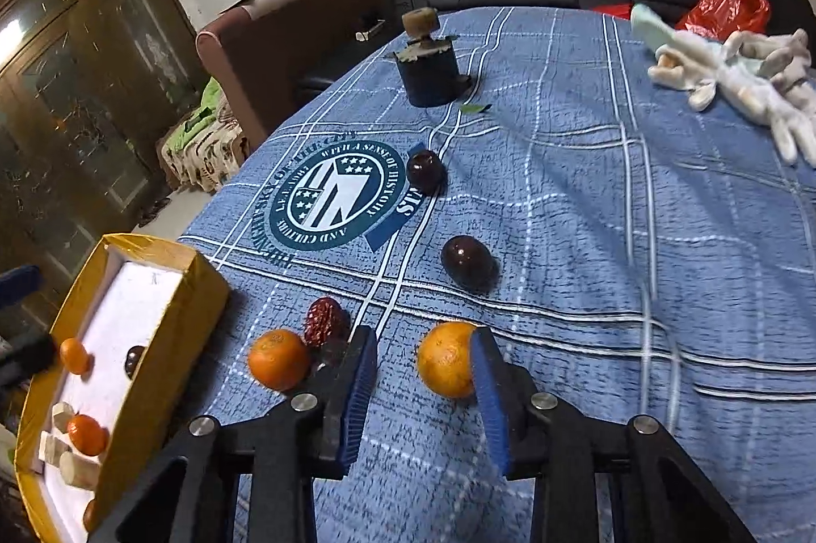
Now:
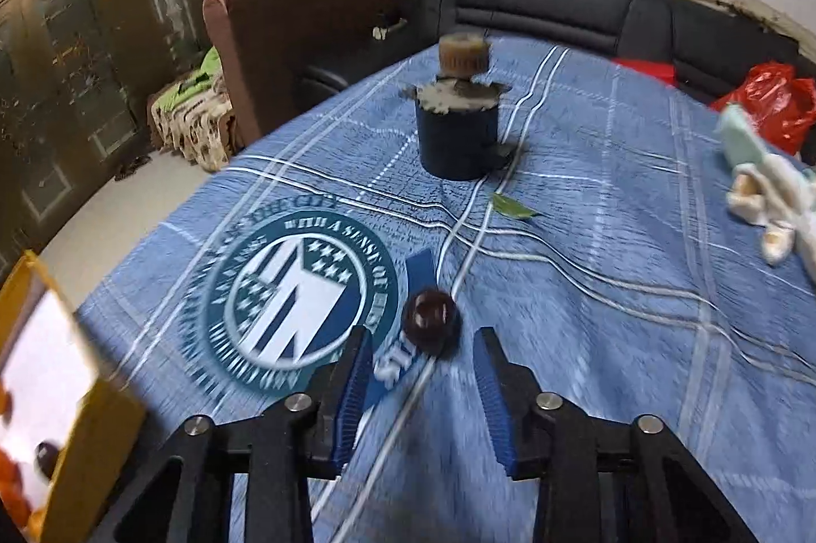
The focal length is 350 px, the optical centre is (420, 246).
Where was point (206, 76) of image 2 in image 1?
[208, 111]
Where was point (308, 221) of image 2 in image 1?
[337, 149]
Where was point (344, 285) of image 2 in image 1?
[368, 173]
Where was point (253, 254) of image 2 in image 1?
[301, 177]
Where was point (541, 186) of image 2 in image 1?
[496, 96]
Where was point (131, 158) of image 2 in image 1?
[150, 203]
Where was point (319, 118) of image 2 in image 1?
[330, 94]
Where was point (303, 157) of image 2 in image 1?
[325, 117]
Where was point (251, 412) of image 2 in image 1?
[313, 260]
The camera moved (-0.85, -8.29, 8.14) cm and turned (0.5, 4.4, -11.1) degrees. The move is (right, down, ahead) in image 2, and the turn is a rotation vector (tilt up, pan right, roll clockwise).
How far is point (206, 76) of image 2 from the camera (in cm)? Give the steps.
Match in image 1: (208, 111)
Lens distortion: too large to triangulate
Depth ≈ 156.6 cm
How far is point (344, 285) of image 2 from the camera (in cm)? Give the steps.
Match in image 1: (368, 173)
Lens distortion: small
Corrected for the turn = (368, 173) rotated by (-0.5, -4.4, 11.1) degrees = (355, 164)
Parallax in y = 164 − 285 = -121 px
Pixels from centre = 164 − 246 = -82 px
Depth = (focal length × move down − pixels from centre × move ahead) / parallax = (350 × (-8.29) − (-82) × 8.14) / (-121) = (-2901.5 − (-667.48)) / (-121) = -2234.02 / (-121) = 18.5 cm
